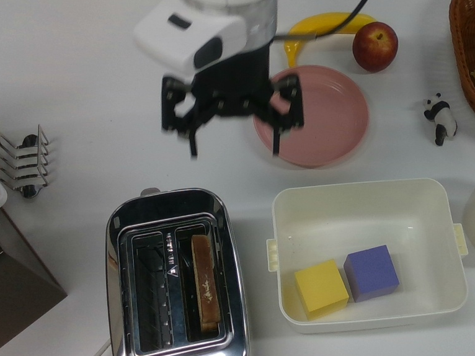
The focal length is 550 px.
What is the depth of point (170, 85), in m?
0.55
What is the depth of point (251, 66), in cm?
51.1
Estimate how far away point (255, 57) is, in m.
0.51
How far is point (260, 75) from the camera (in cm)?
53.0
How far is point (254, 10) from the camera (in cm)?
46.2
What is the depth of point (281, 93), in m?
0.58
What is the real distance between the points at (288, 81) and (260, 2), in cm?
12.0
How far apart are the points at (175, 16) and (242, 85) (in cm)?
9.3
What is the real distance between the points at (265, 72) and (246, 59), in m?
0.04
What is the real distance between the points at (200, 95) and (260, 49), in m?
0.09
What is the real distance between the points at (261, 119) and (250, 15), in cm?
14.2
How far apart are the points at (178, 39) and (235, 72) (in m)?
0.08
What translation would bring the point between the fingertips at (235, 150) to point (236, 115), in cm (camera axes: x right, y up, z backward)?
0.8, 3.4, 5.4
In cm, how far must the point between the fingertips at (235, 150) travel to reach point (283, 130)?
6.8
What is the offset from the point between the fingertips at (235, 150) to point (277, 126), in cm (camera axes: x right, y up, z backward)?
5.1, 2.4, 3.8
